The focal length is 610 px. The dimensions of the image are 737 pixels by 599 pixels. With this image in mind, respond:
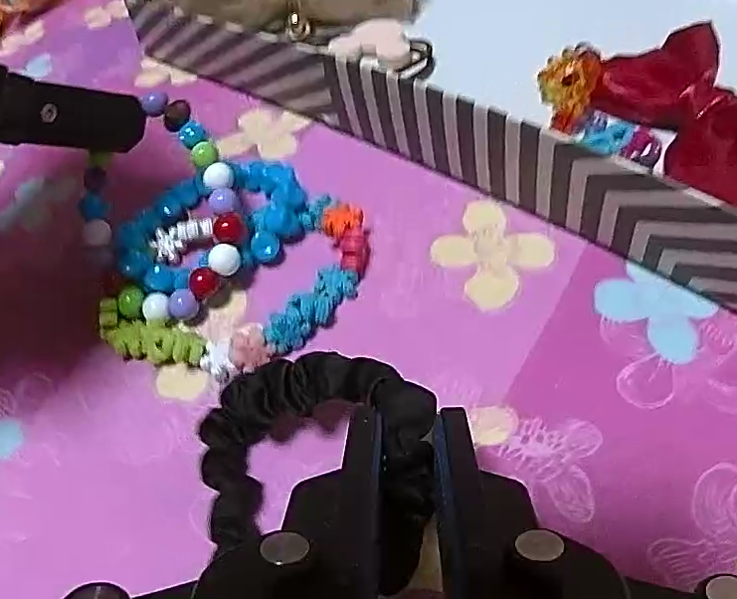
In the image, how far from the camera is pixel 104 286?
198 millimetres

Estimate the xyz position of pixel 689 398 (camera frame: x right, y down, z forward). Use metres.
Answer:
(0.085, 0.027, 0.147)

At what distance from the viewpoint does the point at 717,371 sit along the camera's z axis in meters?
0.15

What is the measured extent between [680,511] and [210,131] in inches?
8.61

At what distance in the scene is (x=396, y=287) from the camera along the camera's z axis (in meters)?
0.18

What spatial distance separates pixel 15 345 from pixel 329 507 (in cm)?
15.3

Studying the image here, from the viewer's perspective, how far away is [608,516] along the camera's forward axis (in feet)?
0.44

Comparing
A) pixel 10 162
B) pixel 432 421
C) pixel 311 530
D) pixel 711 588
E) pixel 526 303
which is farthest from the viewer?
pixel 10 162

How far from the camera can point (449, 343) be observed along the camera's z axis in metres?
0.17

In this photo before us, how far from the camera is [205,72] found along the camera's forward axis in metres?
0.26

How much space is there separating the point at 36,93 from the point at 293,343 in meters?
0.10

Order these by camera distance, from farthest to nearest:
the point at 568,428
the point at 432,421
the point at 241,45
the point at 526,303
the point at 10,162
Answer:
the point at 10,162 > the point at 241,45 > the point at 526,303 > the point at 568,428 > the point at 432,421

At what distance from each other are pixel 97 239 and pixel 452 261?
0.396 feet

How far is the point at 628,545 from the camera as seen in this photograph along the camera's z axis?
0.13m

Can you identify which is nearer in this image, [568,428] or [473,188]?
[568,428]

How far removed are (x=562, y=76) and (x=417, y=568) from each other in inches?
7.19

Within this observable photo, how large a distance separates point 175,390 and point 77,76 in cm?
22.2

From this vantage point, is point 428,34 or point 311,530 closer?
point 311,530

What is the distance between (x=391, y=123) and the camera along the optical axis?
20.3 cm

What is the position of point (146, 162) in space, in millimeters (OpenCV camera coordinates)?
(-92, -55, 237)

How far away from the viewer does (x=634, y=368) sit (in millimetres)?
155

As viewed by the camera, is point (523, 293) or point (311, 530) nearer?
point (311, 530)

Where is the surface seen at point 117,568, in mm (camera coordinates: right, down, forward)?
(-66, 70, 140)
